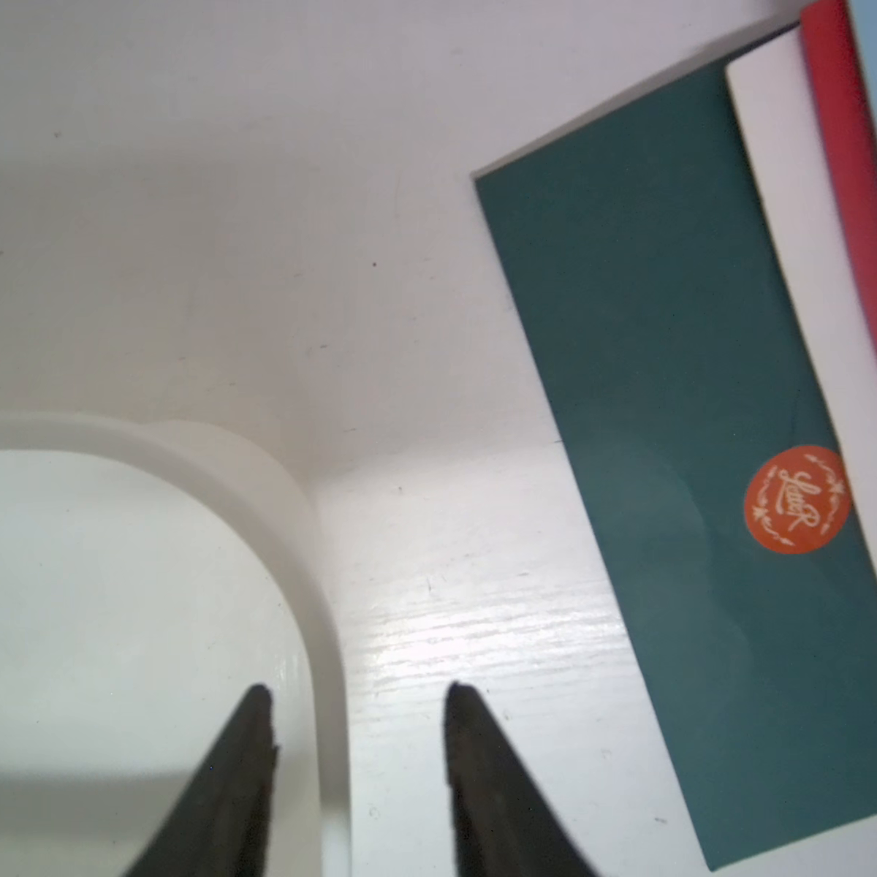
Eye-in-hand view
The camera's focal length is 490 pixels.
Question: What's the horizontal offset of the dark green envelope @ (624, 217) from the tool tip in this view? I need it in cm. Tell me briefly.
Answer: About 6.8cm to the right, I think.

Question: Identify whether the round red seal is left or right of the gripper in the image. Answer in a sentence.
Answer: It's right for the round red seal.

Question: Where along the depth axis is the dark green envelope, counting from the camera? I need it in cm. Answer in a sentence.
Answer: I'd say 13.1cm.

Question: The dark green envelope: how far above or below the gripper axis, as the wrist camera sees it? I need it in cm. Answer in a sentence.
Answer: It's 7.7cm up.

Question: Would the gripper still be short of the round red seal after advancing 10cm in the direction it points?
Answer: No.

